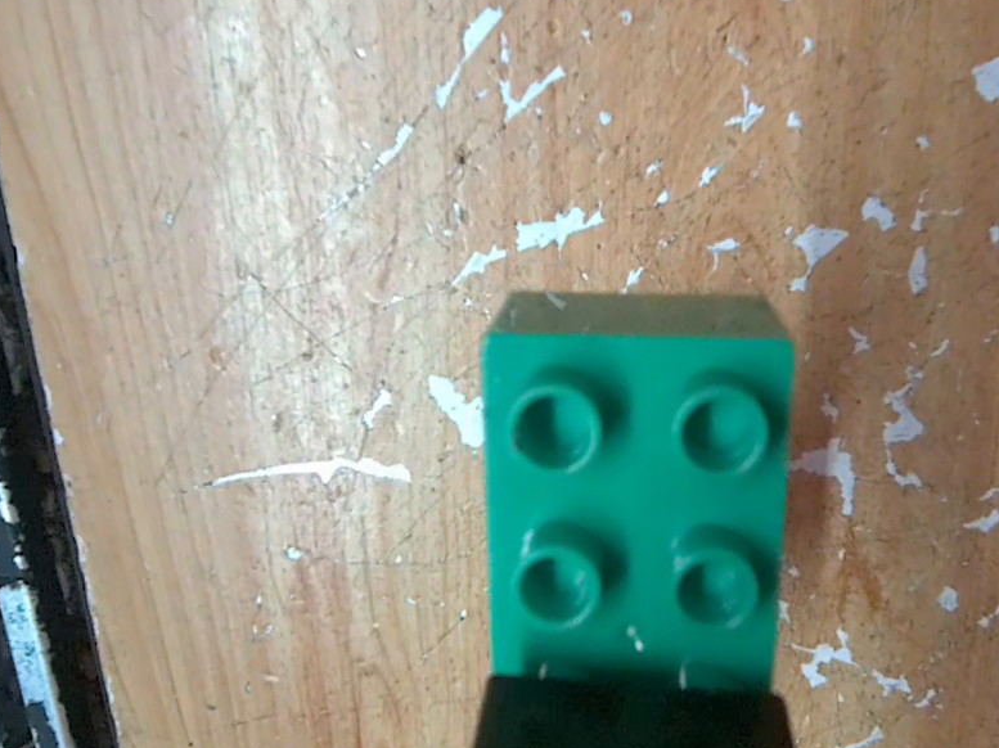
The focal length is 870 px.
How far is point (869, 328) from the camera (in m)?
0.204
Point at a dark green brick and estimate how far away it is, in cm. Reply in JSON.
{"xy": [640, 503], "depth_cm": 9.1}
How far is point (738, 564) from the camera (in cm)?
9.0
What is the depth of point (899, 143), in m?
0.192
